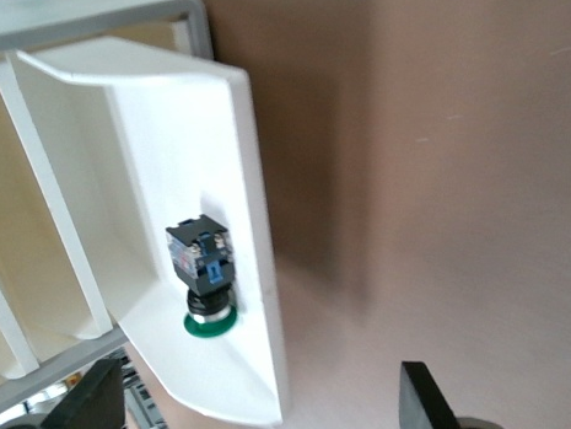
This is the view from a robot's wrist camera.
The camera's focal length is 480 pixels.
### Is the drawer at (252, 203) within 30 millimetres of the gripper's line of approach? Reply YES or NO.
NO.

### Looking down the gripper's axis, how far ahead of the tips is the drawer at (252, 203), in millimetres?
Roughly 99 millimetres.

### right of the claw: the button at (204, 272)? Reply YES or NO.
NO.

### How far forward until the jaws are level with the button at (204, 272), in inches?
Roughly 7.0 inches.

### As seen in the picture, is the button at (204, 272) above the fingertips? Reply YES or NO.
YES.

